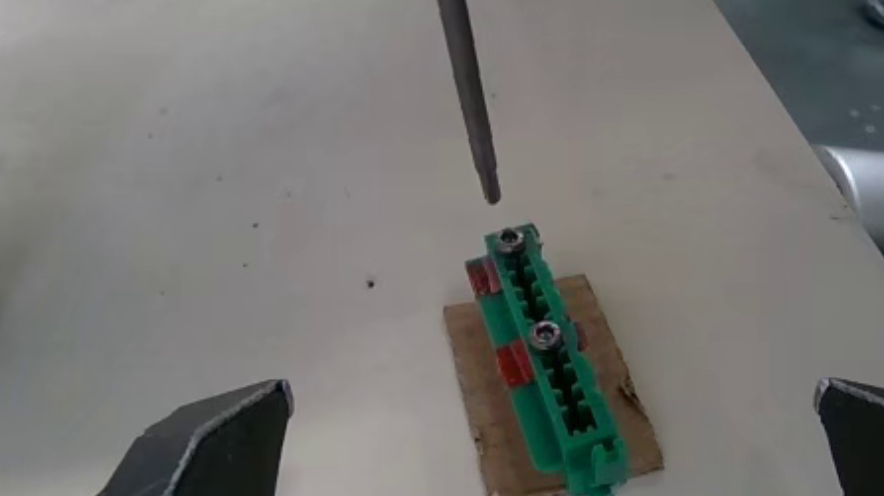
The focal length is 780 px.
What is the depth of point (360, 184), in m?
0.164
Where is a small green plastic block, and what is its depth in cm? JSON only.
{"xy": [572, 439], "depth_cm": 11.2}
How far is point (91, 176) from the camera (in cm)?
17.0
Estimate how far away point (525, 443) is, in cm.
12.6
